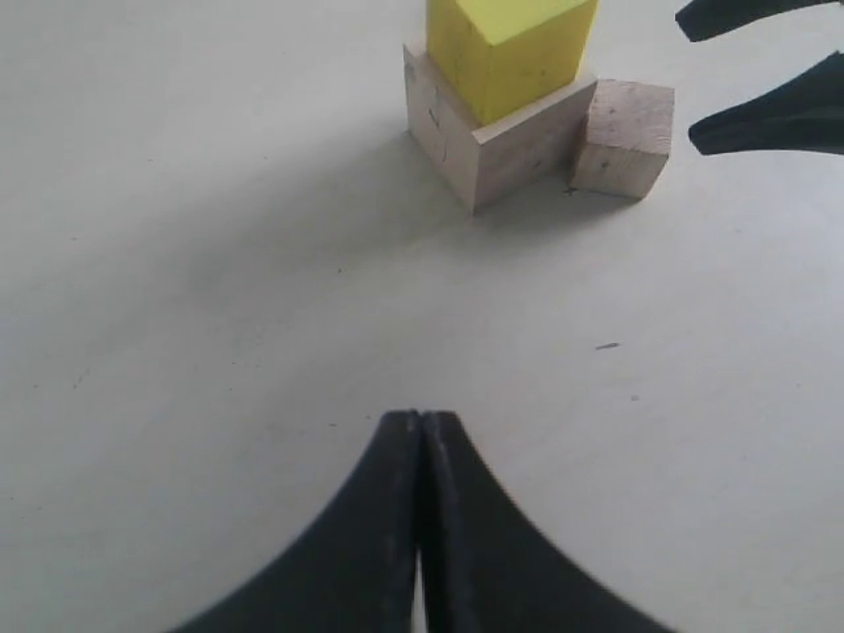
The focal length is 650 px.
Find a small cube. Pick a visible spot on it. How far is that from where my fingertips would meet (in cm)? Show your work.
Where the fingertips would meet: pixel (428, 460), depth ≈ 12.0 cm
Small cube: pixel (625, 150), depth ≈ 37.5 cm
Ahead = object depth - fingertip depth = 37.5 - 12.0 = 25.5 cm
Right of the fingertips ≈ 11.7 cm
Down from the fingertips ≈ -11.0 cm
Total distance = √(ahead² + right² + down²) = √(25.5² + 11.7² + (-11.0)²) = 30.1 cm
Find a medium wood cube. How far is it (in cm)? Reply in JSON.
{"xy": [488, 161], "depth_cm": 36.4}
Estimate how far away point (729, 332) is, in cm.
38.0
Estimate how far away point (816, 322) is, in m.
0.381
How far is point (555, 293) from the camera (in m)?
0.392
